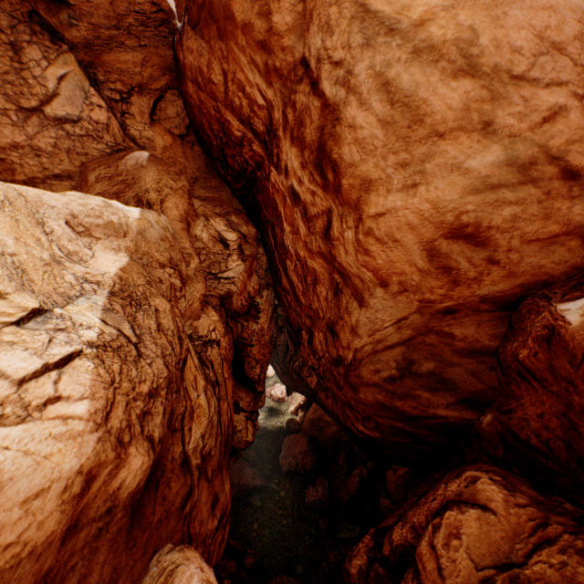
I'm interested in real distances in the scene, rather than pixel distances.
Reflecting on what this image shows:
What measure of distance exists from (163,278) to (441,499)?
33.4ft

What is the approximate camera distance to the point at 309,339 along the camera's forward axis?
1430 centimetres

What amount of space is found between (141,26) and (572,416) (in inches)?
935

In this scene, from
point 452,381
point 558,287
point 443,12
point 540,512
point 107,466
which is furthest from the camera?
point 452,381

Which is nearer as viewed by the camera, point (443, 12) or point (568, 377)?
point (443, 12)

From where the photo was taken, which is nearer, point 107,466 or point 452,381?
point 107,466

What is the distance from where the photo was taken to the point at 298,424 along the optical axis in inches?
1270

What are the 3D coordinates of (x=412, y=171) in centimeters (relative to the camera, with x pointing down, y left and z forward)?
(-329, -329, 795)

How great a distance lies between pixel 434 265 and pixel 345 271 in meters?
2.90

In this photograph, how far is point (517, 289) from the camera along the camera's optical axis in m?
8.69

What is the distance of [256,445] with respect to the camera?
2952 centimetres

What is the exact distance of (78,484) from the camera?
455 centimetres

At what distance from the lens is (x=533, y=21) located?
22.0 feet

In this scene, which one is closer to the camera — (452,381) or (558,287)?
(558,287)

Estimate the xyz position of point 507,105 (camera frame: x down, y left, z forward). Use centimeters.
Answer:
(-455, -527, 712)

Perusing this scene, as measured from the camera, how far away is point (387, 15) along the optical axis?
6879 millimetres

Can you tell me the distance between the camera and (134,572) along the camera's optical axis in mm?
5078

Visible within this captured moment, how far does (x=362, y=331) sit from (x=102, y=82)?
15.5 m

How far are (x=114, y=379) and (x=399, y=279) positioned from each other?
807cm

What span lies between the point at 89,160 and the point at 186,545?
1415 centimetres

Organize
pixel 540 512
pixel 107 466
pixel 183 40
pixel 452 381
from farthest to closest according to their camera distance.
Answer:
pixel 183 40, pixel 452 381, pixel 540 512, pixel 107 466

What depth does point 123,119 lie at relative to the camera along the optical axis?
1361 cm

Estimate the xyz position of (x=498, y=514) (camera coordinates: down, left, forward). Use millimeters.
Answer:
(5386, -5010, 7078)
